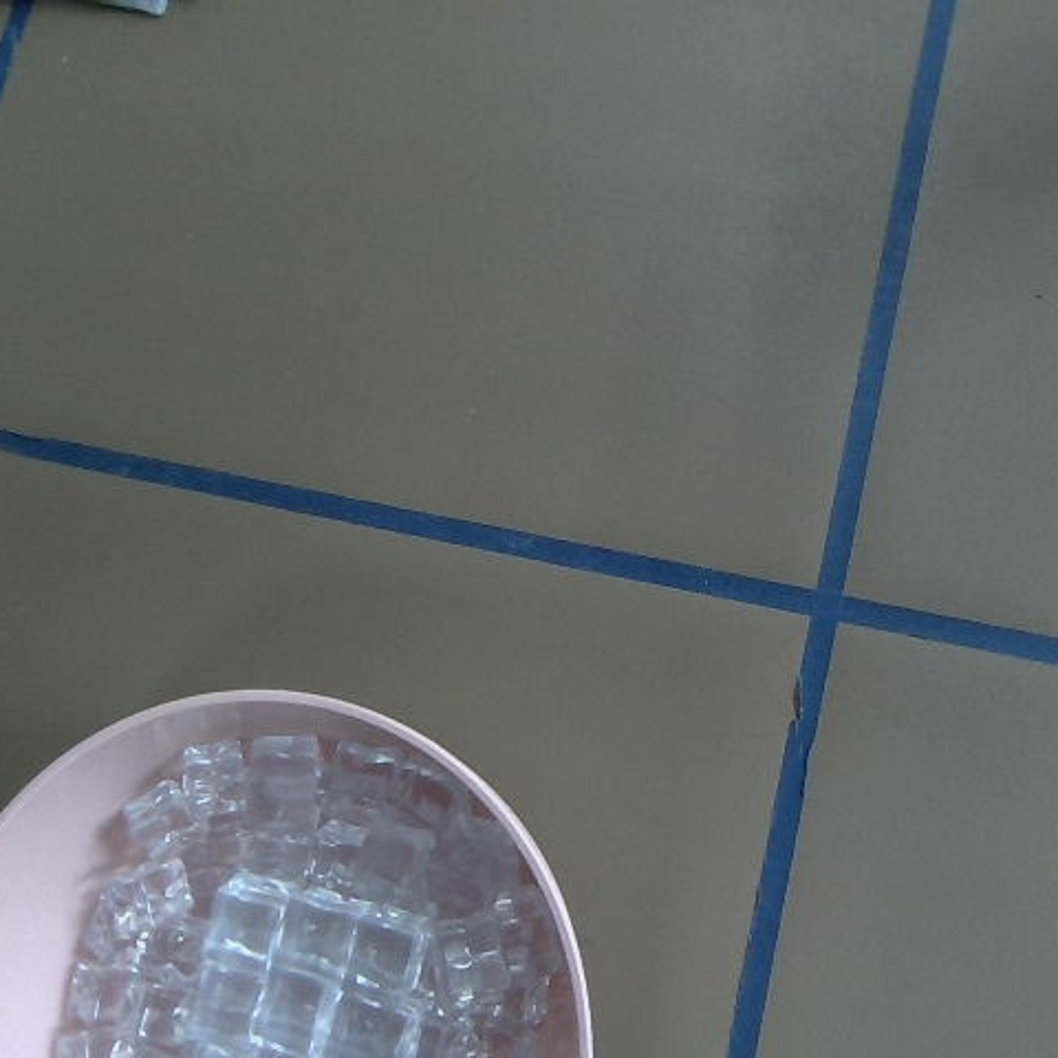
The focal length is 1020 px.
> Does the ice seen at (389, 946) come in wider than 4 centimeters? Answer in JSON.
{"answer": false}
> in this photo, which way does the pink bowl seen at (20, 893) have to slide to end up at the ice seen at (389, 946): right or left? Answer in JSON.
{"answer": "right"}
